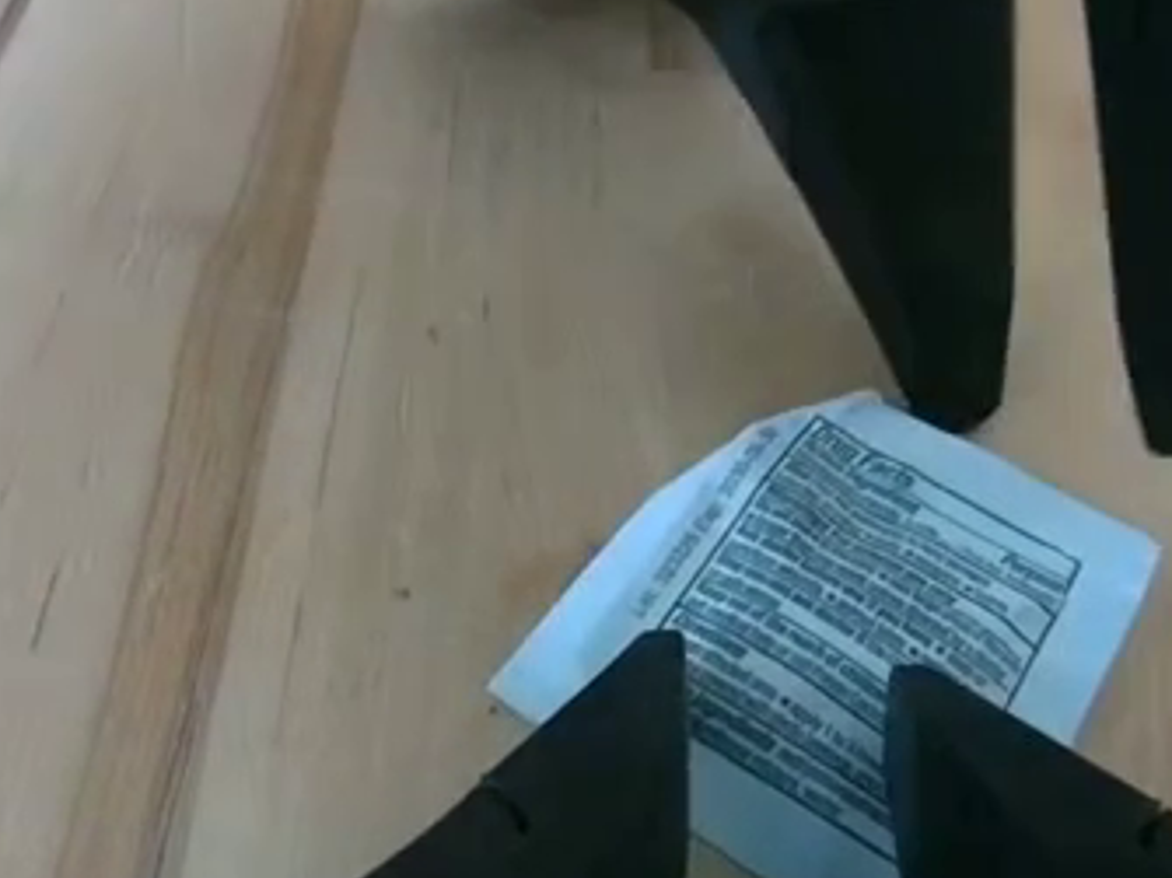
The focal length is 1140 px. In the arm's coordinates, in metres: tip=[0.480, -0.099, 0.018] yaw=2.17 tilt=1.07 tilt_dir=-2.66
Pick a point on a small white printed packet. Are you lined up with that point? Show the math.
Small white printed packet: at (855, 606)
Where the gripper would land if lowered straight down: (784, 714)
Error right in the picture ≈ 0.008 m
Error up in the picture ≈ 0.012 m
Picture right, in the arm's axes = (cos(yaw), sin(yaw)) = (cos(2.17), sin(2.17)) = (-0.564, 0.826)
Picture up, in the arm's axes = (-sin(yaw), cos(yaw)) = (-0.826, -0.564)
Move = error right × picture right + error up × picture up = 0.008 × (-0.564, 0.826) + 0.012 × (-0.826, -0.564) = (-0.014, 0.000) m
Target = tip + move = (0.480, -0.099) + (-0.014, 0.000) = (0.466, -0.099) m
Distance to move = √((-0.014)² + 0.000²) = 0.014 m
Lined up (within 0.02 m)? 0.014 < 0.02, so yes
